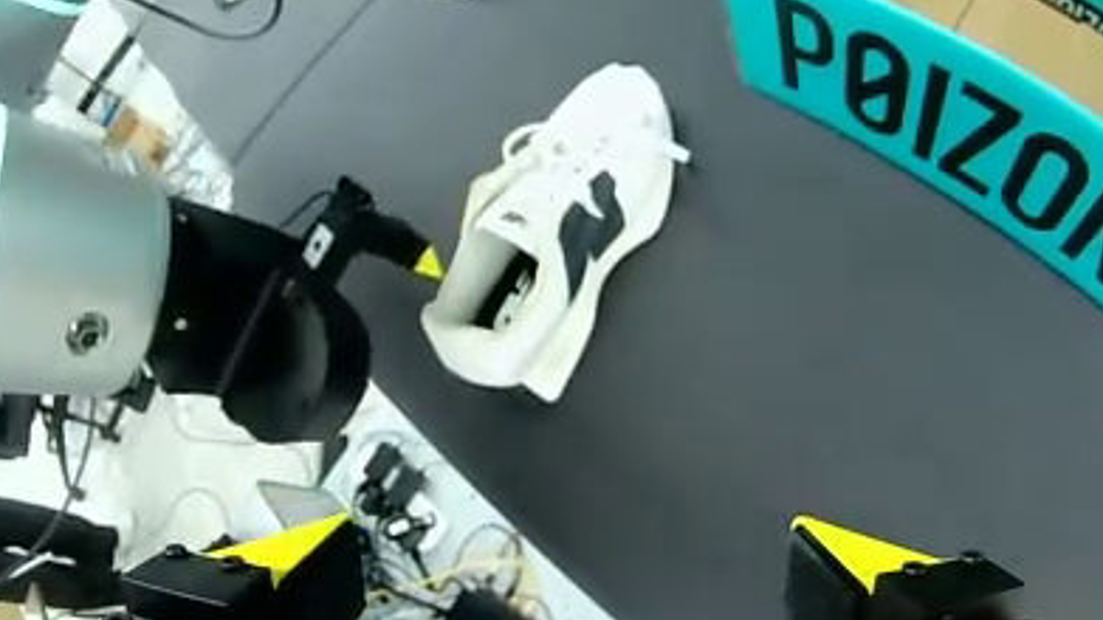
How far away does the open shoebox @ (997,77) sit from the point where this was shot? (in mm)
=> 261 millimetres.
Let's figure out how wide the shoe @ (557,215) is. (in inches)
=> 4.9 inches.
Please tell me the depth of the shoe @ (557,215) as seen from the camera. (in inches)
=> 15.6 inches.
